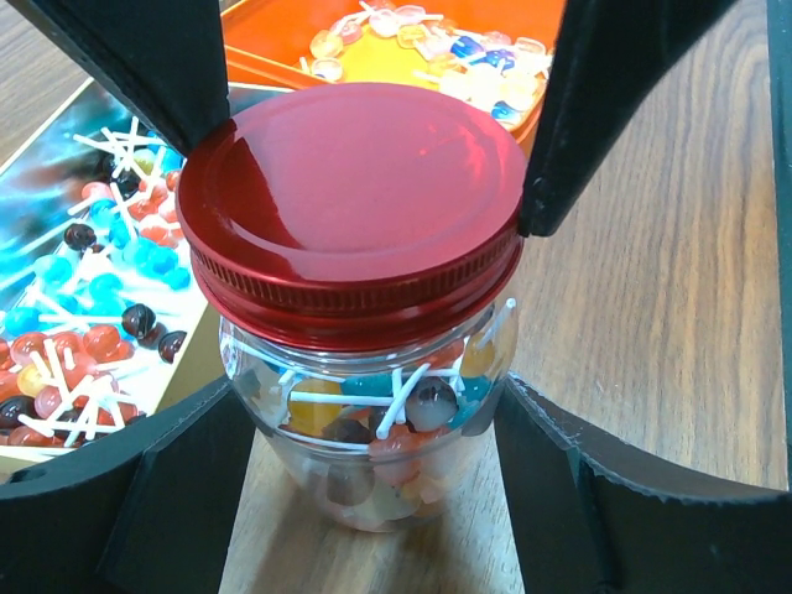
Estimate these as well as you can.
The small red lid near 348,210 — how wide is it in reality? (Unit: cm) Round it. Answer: 5cm.
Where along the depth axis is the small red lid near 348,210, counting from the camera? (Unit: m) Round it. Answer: 0.08m.
